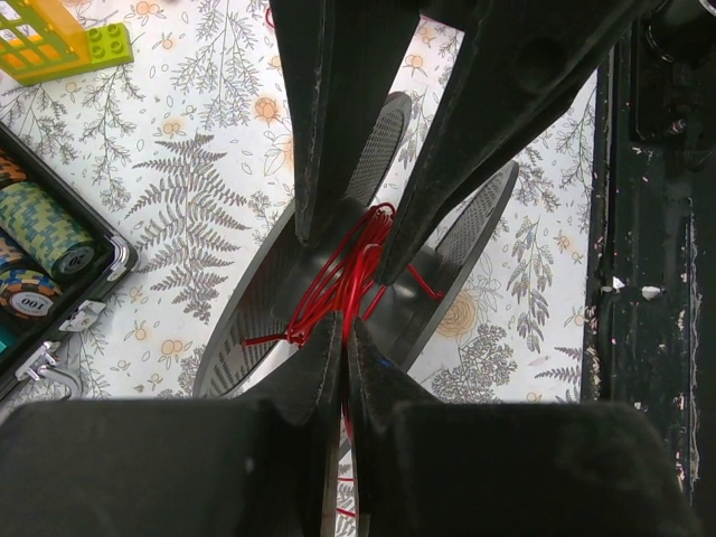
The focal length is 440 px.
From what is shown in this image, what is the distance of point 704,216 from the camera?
36.3 cm

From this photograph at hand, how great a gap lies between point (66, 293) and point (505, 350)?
12.86 inches

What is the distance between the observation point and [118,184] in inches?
14.16

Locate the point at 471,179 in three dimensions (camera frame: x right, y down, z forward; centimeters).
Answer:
(3.2, -2.4, 11.5)

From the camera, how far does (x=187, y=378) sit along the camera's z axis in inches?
13.30

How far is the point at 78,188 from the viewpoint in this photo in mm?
359

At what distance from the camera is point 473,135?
0.294 feet

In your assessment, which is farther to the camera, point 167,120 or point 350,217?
point 167,120

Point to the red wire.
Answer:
[349, 269]

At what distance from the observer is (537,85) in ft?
0.25

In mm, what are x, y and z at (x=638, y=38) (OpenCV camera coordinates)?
(252, -204, 378)

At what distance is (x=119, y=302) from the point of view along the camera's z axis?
34.6 cm

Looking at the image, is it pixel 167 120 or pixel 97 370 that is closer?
pixel 97 370

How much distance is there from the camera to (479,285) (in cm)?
35.2

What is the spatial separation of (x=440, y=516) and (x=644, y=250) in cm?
40.9

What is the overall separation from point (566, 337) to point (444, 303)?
24.6cm

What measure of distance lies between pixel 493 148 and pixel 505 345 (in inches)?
11.18
